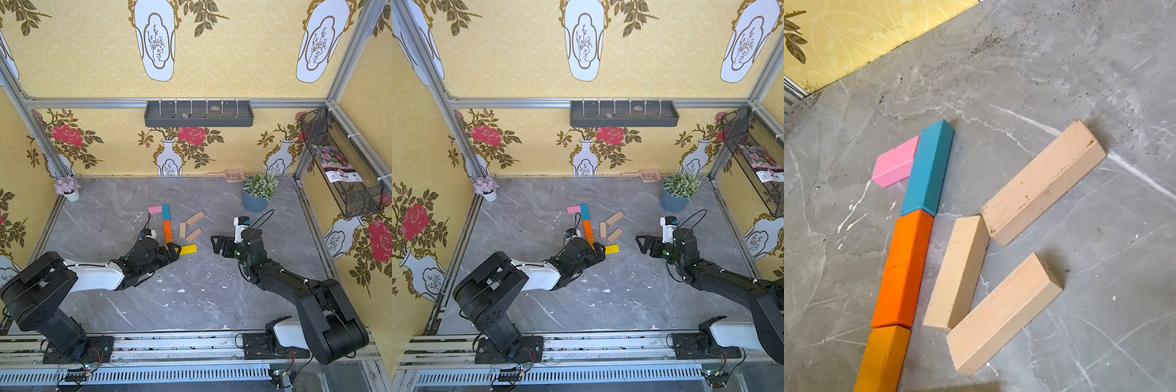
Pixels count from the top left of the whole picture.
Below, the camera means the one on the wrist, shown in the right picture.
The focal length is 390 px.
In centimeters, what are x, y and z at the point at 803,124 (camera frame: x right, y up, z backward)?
(-27.2, 9.9, -72.6)

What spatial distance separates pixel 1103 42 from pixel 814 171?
1.376 feet

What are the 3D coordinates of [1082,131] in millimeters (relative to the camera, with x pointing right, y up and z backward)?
(69, 39, -253)

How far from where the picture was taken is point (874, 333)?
0.961 ft

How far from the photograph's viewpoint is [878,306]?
1.006ft

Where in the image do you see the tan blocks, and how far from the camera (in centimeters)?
(1003,315), 22.1 centimeters

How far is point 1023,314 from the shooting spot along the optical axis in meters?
0.218

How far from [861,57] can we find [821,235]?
1.048 ft

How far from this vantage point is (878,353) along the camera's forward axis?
278mm

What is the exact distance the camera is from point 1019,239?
26.6 cm

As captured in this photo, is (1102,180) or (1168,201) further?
(1102,180)

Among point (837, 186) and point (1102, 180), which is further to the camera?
point (837, 186)

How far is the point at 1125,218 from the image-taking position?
0.216 m

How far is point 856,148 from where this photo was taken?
1.736ft

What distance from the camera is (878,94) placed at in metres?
0.573

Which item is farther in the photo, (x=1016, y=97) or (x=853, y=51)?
(x=853, y=51)

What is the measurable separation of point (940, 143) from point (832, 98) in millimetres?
378

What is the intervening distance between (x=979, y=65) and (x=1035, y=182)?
21.1cm
